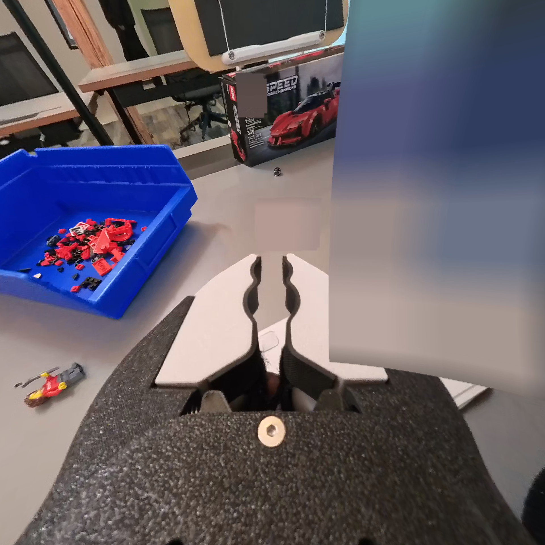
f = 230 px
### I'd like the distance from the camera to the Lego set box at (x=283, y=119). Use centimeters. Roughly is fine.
Maybe 43 centimeters.

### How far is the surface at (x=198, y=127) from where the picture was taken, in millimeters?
Roughly 2806 millimeters from the viewpoint.

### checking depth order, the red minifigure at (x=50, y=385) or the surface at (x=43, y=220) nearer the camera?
The red minifigure at (x=50, y=385) is the nearer one.

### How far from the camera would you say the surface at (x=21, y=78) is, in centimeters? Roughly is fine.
Close to 196 centimeters.

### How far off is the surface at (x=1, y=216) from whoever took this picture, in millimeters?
It's roughly 345 millimeters from the lens.

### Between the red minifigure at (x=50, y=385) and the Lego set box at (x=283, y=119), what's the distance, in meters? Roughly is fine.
They're about 0.51 meters apart.

